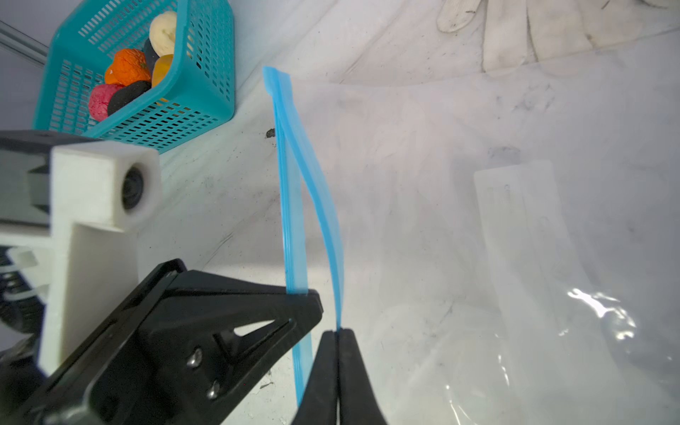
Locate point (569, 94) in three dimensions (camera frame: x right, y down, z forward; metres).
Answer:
(0.184, -0.082, 0.187)

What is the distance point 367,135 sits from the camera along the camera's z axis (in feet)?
0.824

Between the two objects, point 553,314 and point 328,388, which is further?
point 553,314

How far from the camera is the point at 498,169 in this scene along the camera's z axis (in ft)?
0.646

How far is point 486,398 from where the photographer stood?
0.171 metres

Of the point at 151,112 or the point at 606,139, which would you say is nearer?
the point at 606,139

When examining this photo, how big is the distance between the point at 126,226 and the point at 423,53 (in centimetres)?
27.5

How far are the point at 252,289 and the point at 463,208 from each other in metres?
0.174

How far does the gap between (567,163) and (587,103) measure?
47mm

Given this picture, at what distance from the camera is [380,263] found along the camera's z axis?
0.723 ft

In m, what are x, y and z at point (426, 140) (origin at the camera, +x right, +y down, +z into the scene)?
(0.086, -0.057, 0.225)

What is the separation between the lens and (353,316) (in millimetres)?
221

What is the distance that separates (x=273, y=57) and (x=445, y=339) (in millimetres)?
369

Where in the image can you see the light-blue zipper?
(292,220)

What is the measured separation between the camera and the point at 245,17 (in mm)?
375

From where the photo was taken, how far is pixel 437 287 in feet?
0.649

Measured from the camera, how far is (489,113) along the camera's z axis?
20.8 centimetres

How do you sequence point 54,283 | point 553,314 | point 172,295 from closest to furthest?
point 54,283 → point 172,295 → point 553,314
